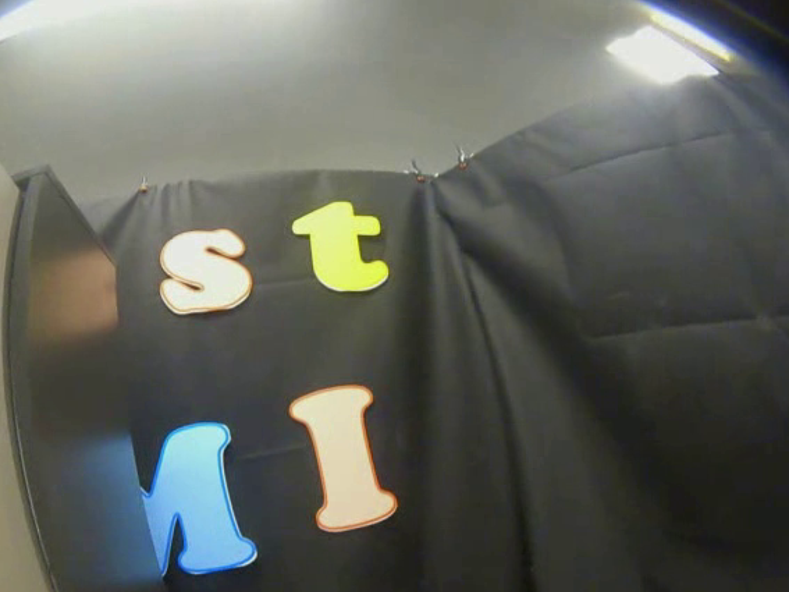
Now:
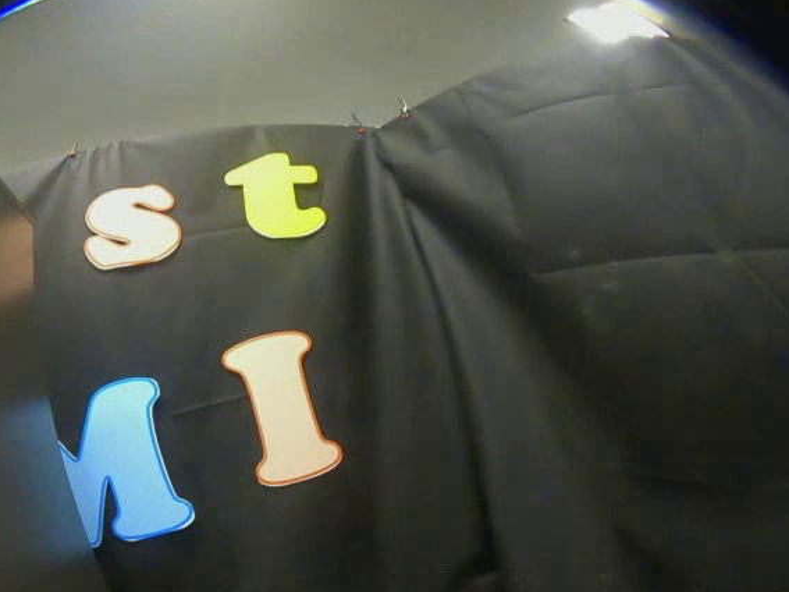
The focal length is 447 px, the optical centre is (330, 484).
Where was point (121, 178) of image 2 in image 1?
[193, 220]
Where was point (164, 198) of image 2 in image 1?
[235, 244]
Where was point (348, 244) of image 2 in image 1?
[409, 298]
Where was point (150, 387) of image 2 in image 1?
[222, 433]
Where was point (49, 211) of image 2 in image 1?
[124, 246]
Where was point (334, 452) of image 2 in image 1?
[390, 501]
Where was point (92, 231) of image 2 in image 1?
[167, 274]
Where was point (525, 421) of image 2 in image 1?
[569, 477]
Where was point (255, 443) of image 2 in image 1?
[316, 490]
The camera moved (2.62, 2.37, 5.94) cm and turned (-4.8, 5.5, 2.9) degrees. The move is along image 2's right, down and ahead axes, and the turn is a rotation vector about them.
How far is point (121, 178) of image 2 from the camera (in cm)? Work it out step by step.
In image 1: (193, 220)
Lens distortion: too large to triangulate
Depth ~ 65.8 cm
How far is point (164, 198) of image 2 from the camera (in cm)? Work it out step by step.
In image 1: (235, 244)
Lens distortion: too large to triangulate
Depth ~ 69.7 cm
